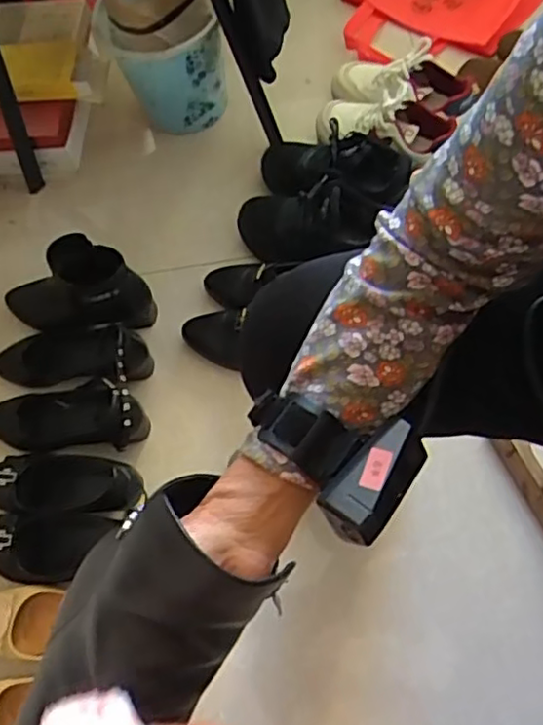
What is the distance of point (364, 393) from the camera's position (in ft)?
1.213

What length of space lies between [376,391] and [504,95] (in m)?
0.169

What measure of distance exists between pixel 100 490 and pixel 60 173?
57.1 cm

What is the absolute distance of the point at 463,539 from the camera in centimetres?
83.6

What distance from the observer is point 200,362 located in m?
0.966

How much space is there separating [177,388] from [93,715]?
65.7 cm

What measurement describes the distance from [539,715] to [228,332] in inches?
23.61

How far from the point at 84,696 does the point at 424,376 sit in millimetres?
248

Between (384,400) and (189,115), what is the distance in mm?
846

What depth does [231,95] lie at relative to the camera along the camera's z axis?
108.8 cm

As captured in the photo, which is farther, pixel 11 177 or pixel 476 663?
pixel 11 177

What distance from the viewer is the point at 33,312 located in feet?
3.270

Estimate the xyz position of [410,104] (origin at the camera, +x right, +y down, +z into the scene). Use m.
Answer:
(0.219, -0.405, 0.991)

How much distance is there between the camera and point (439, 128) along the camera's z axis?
1.007 m

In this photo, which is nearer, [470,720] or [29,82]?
[470,720]

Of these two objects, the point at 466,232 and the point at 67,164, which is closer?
the point at 466,232

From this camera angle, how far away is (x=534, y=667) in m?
0.774

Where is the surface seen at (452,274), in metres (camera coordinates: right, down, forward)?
(0.103, -0.050, 0.361)

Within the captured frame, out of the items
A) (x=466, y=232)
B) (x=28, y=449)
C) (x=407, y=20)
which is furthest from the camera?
(x=407, y=20)

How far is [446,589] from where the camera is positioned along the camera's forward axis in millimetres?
827

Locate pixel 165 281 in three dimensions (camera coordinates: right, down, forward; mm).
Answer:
(-166, -128, 1006)

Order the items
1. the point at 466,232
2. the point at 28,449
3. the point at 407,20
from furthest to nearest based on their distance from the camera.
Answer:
1. the point at 407,20
2. the point at 28,449
3. the point at 466,232

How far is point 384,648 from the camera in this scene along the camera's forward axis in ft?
2.664
